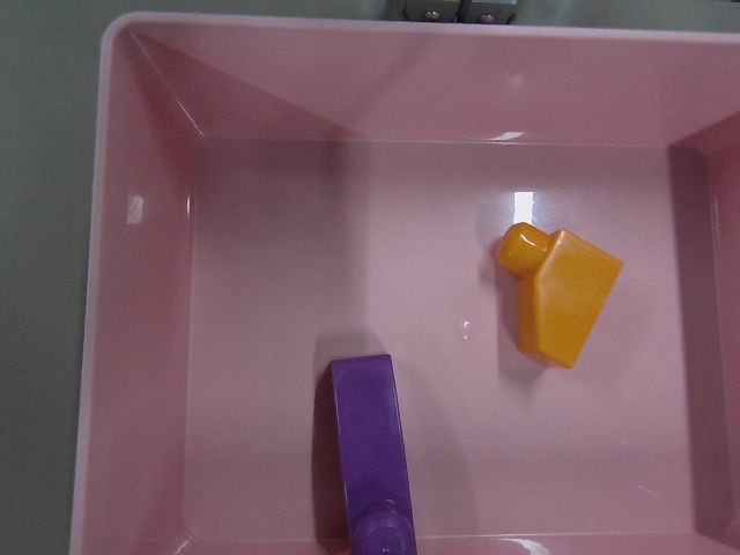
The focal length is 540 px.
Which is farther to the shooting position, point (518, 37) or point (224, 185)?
point (224, 185)

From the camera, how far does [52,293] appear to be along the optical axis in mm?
297

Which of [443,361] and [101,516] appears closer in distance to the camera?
[101,516]

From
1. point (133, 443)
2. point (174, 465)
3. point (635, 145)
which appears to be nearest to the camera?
point (133, 443)

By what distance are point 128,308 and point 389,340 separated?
0.14 meters

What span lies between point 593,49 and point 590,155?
3.99 inches

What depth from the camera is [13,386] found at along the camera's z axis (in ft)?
0.95

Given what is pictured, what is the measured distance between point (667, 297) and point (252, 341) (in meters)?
0.24

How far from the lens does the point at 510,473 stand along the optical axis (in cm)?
29.5

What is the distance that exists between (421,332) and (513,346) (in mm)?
53

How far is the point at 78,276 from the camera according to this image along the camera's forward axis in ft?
0.98

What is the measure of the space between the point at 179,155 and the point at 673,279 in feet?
0.94

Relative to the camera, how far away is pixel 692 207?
320 millimetres

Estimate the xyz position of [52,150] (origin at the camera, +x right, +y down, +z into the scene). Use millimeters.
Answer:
(-182, -74, 307)

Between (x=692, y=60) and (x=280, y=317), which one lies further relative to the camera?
(x=280, y=317)

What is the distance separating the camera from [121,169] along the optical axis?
0.716ft

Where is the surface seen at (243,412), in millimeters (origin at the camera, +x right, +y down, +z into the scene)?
(-69, 71, 292)

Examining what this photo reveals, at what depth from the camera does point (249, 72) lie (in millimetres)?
246

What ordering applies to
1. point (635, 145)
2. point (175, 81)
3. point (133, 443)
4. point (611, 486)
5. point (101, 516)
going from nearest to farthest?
point (101, 516), point (133, 443), point (175, 81), point (611, 486), point (635, 145)

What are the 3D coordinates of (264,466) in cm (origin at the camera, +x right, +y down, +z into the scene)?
(-5.7, 10.0, 28.9)

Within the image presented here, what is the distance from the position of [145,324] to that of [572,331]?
0.677ft

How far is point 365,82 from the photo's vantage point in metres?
0.26

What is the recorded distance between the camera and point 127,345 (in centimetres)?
22.3
